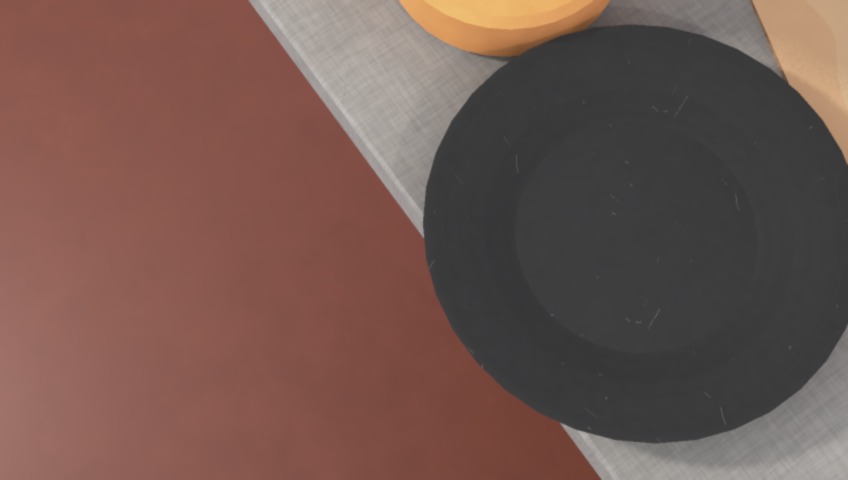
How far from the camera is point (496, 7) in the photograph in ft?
1.702

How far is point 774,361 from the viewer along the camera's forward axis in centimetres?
49.0

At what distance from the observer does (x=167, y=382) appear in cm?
133.9

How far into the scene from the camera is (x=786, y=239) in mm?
513

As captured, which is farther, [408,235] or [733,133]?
[408,235]

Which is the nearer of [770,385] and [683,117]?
[770,385]

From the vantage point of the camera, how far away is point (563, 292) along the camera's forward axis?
512 mm

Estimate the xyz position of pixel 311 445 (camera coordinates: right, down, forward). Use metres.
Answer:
(-0.126, 0.230, 1.316)

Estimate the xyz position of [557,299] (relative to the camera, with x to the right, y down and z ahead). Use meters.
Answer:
(0.058, 0.026, 0.511)

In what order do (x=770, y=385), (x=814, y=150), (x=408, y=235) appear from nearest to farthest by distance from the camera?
1. (x=770, y=385)
2. (x=814, y=150)
3. (x=408, y=235)

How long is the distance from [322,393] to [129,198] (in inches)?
13.16

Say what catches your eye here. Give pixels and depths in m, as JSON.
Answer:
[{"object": "plate", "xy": [641, 233], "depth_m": 0.519}]

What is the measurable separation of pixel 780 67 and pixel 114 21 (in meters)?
1.101

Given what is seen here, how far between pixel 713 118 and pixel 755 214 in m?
0.047

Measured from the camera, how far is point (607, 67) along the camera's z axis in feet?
1.746

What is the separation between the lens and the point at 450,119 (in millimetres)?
541

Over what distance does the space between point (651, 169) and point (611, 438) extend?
0.127 meters

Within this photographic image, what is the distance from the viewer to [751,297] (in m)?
0.509
